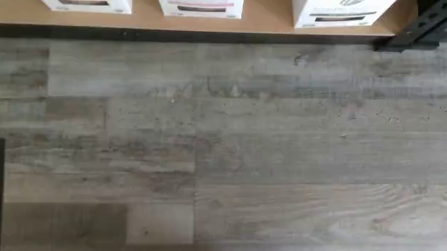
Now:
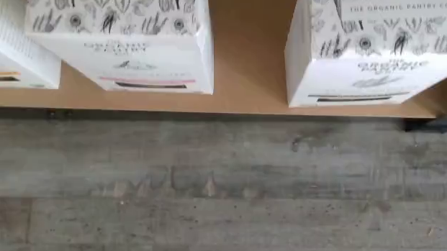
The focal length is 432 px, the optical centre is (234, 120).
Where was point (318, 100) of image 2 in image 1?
[316, 19]
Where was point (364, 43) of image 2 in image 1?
out of view
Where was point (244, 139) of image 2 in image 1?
[259, 56]
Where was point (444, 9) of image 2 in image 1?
out of view
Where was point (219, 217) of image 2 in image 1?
[243, 111]
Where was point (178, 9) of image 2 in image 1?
out of view
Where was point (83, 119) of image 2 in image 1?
[142, 41]
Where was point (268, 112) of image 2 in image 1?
[280, 32]
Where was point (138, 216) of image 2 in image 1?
[184, 110]
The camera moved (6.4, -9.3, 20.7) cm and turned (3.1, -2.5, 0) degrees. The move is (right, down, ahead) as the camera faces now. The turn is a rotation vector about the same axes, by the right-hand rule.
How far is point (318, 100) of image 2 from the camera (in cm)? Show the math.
Same point in image 1: (316, 19)
Lens distortion: small
Corrected for the turn = (316, 19) rotated by (-3.1, 2.5, 0) degrees = (335, 43)
Disparity in y = 43 - 100 = -57 px
Pixels from centre = 43 - 120 = -77 px
Depth = (focal length · move down - pixels from centre · move ahead) / disparity = (432 · (-9.3) - (-77) · 20.7) / (-57) = (-4017.6 - (-1593.9)) / (-57) = -2423.7 / (-57) = 42.5 cm
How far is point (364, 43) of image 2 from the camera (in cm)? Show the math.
Same point in image 1: out of view, so can't triangulate
Depth by eye ≈ 29.0 cm
